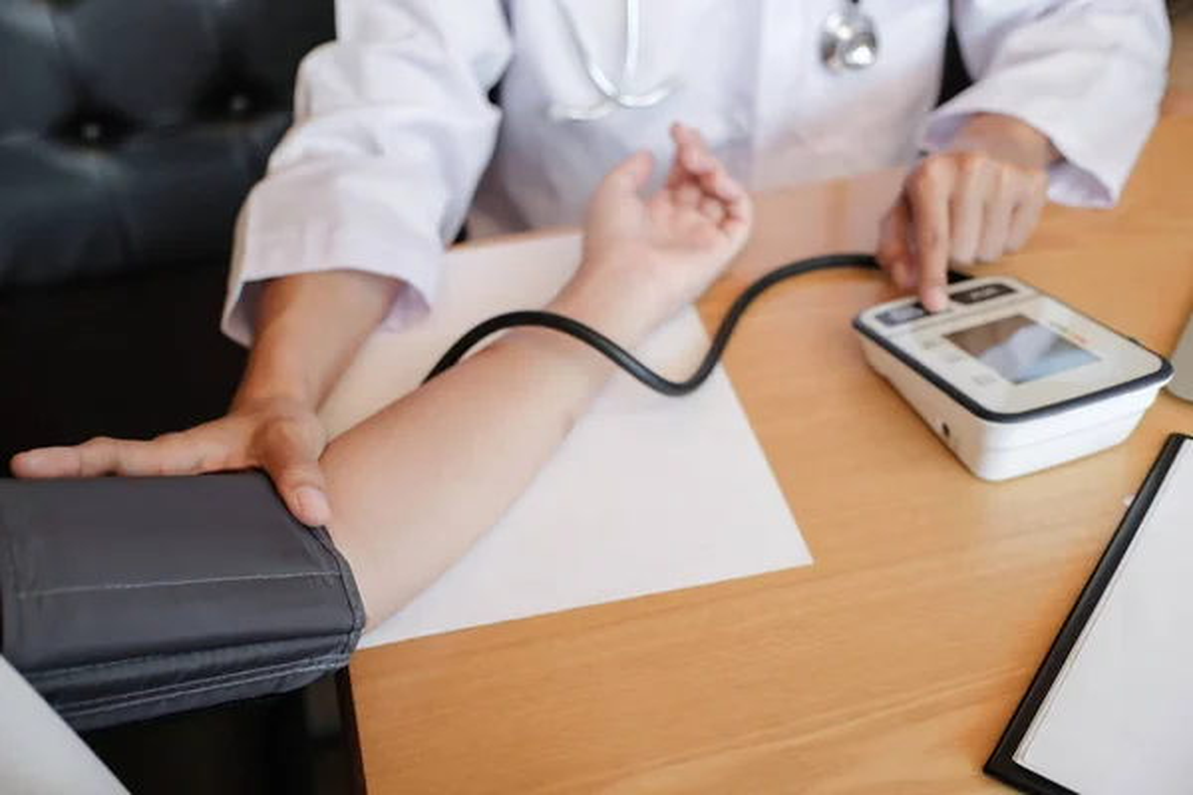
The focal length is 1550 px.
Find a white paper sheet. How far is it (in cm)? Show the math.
Location: (603, 472)
Edges: (372, 340), (806, 563)
Apparent size = √((806 − 372)² + (563 − 340)²) = 488 px
True size ≈ 25.3 cm
Depth = focal length × true size ÷ apparent size = 1550 × 25.3 ÷ 488 = 80.4 cm
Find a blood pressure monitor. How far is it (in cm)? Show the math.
Location: (1013, 376)
Edges: (861, 340), (1148, 404)
Apparent size = √((1148 − 861)² + (404 − 340)²) = 294 px
True size ≈ 15.3 cm
Depth = focal length × true size ÷ apparent size = 1550 × 15.3 ÷ 294 = 80.7 cm
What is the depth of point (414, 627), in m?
0.746
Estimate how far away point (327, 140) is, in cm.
100.8
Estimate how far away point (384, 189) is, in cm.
98.6
